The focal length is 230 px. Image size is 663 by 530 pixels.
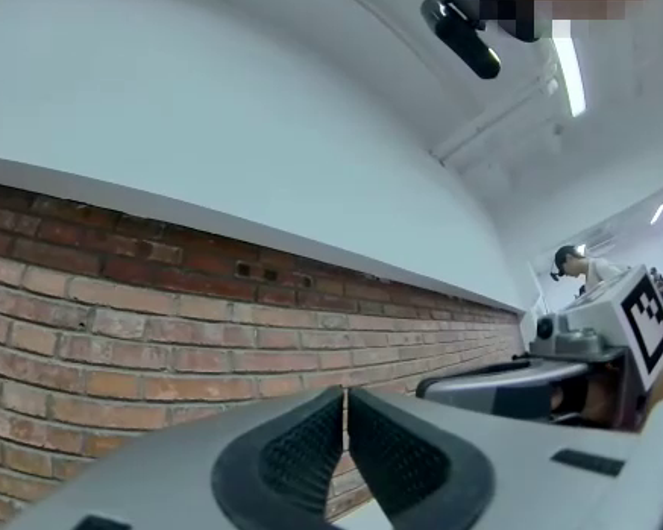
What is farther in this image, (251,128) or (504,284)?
(504,284)

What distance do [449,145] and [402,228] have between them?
1.526 metres

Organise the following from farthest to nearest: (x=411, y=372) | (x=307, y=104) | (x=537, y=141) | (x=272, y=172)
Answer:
(x=537, y=141)
(x=307, y=104)
(x=411, y=372)
(x=272, y=172)

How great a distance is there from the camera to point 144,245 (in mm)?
460

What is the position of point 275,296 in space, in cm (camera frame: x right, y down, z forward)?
(-15.5, 8.7, 61.8)

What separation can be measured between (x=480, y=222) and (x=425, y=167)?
1.079 m

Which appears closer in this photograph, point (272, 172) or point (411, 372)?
point (272, 172)

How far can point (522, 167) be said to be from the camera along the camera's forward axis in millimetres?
2533

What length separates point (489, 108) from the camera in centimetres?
145.2

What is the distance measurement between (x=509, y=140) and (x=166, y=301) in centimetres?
343.8

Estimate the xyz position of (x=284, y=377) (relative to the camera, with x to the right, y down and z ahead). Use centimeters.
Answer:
(-12.1, 28.2, 53.6)

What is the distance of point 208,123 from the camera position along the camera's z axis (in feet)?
1.754

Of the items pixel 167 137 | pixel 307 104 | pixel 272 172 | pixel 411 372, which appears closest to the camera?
pixel 167 137

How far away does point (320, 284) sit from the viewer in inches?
28.74

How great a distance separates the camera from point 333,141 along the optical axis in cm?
89.0

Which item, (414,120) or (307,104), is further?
(414,120)

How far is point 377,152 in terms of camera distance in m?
1.130

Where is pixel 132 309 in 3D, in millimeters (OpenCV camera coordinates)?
(-422, 88, 397)

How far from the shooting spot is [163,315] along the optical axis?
1.420 ft

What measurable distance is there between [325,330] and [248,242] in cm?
34.3

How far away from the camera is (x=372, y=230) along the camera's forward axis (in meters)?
0.787

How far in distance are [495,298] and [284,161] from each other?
5.583 feet

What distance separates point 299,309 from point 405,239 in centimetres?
53.3
